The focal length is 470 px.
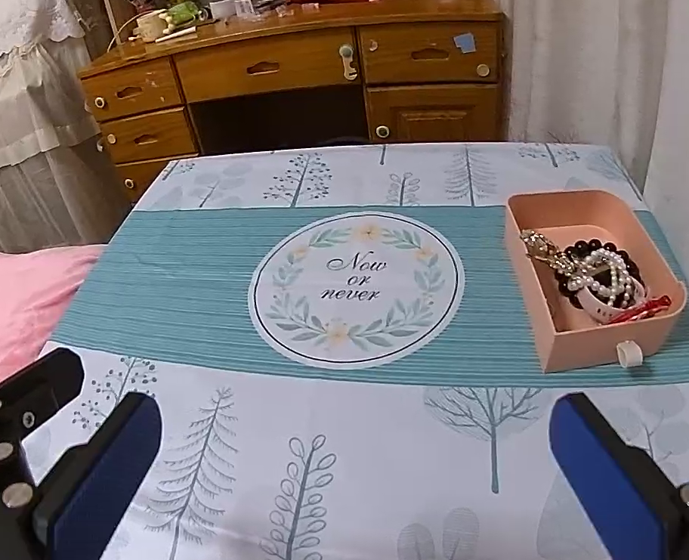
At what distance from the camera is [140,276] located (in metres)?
0.498

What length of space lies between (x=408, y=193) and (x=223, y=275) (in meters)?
0.231

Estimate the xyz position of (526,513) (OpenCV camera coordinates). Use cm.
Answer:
(12.0, 15.7, 26.4)

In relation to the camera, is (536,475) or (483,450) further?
(483,450)

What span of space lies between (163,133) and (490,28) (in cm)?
94.6

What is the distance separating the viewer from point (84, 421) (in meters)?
0.363

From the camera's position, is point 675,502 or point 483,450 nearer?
point 675,502

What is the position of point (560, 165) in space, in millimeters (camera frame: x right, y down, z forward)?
(278, -145, 539)

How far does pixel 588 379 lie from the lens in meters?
0.327

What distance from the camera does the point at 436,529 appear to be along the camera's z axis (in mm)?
269

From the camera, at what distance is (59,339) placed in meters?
0.441

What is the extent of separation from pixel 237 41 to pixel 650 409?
1141 millimetres

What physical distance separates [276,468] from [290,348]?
0.111 m

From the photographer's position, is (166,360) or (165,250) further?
(165,250)

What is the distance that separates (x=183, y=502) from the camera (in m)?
0.304

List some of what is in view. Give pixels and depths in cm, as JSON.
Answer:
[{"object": "pink tray", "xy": [596, 338], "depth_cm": 30.9}]

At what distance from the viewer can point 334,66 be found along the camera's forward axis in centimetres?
105.8

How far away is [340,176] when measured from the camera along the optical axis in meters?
0.580
